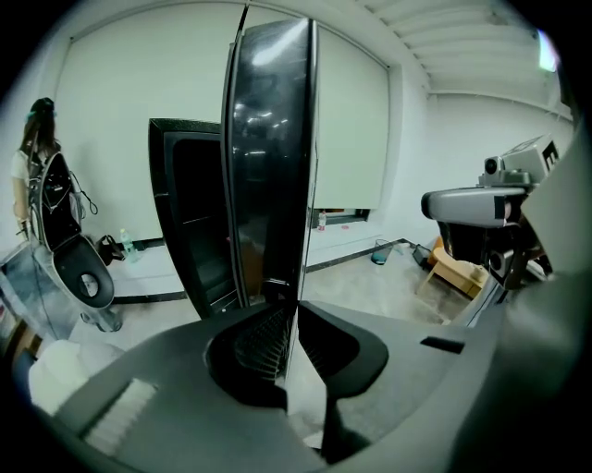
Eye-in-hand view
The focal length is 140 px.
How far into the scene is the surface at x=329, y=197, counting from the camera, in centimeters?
approx. 131.9 centimeters

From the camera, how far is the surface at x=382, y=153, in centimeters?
approx. 135.8 centimeters

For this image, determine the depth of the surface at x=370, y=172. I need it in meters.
approx. 1.394 meters

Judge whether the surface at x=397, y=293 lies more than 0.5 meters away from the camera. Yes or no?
yes

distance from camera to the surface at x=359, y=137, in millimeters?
approx. 1168 millimeters

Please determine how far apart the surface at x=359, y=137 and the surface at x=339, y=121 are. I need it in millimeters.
approx. 278 millimeters

